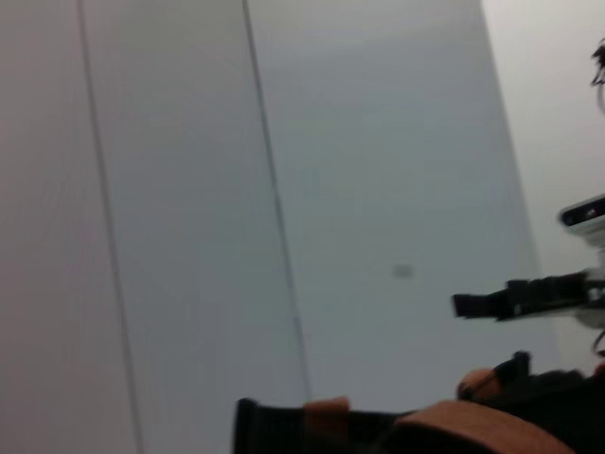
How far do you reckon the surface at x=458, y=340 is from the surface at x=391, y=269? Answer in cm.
It comes to 16.2 cm.
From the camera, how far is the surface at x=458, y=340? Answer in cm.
98.2 cm from the camera.
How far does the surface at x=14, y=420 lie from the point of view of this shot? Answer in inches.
The surface at x=14, y=420 sits about 23.3 in away.
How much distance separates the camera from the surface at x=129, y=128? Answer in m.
Somewhere near 0.784 m.
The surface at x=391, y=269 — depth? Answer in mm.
Approximately 1016 mm.
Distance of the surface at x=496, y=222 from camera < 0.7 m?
no
